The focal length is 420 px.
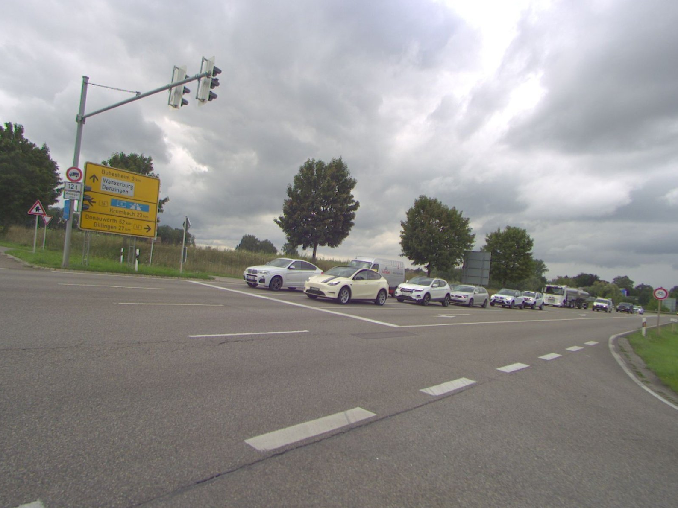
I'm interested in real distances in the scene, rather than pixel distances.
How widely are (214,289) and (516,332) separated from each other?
11351 millimetres

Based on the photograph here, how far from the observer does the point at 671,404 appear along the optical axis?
7244mm

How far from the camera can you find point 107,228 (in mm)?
18206

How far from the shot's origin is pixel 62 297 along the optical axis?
9.11m

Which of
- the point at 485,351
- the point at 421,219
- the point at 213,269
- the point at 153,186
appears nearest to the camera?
the point at 485,351

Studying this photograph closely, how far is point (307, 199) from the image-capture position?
1545 inches

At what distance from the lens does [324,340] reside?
27.6 ft

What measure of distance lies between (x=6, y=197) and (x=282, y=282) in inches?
1361

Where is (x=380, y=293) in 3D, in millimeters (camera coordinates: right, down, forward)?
(1905, 1758, 19613)

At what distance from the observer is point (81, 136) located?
54.6ft

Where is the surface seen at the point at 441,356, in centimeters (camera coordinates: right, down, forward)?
(202, 195, 839)

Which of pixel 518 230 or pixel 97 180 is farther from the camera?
pixel 518 230

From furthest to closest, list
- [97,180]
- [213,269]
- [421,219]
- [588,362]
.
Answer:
[421,219], [213,269], [97,180], [588,362]

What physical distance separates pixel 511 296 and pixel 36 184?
4489 cm

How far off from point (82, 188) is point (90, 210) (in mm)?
1146

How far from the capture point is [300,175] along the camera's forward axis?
39155 mm

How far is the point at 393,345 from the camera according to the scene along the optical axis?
29.2ft

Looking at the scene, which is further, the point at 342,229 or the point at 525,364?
the point at 342,229

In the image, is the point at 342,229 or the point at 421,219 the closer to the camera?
the point at 342,229

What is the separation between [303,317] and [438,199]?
1794 inches

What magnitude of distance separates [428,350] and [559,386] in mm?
2477

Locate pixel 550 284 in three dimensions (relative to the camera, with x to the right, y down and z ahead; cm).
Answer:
(2942, 419, 6063)

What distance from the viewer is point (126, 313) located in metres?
8.29
